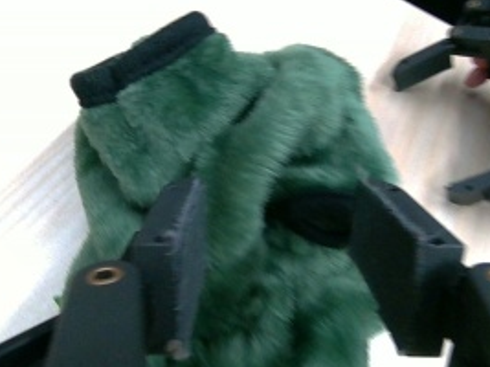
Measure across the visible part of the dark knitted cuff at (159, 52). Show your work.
True size ≈ 6.2 cm
Edge pixels: (78, 96), (210, 25)
Size in the image = √((210 - 78)² + (96 - 25)²) = 150 px
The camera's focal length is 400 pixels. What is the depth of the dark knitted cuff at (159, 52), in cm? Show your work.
Depth = focal length × true size / size in the image = 400 × 6.2 / 150 = 16.5 cm
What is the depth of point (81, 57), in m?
0.237
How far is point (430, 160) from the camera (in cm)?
26.2
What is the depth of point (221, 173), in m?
0.151
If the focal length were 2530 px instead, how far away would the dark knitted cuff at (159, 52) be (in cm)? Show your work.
Depth = focal length × true size / size in the image = 2530 × 6.2 / 150 = 104.6 cm
